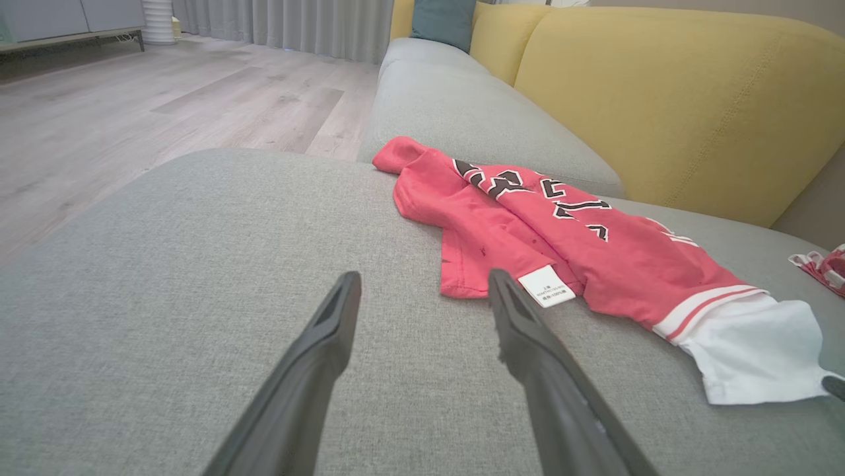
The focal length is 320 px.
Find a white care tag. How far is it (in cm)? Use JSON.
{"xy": [541, 281], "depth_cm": 22.4}
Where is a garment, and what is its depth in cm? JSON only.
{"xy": [523, 223], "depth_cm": 27.8}
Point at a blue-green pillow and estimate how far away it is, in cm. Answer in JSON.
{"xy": [441, 24], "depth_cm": 228.9}
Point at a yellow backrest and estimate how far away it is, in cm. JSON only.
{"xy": [696, 93], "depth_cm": 57.5}
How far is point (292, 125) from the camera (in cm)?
148.6
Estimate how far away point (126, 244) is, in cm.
23.7
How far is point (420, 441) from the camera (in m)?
0.16
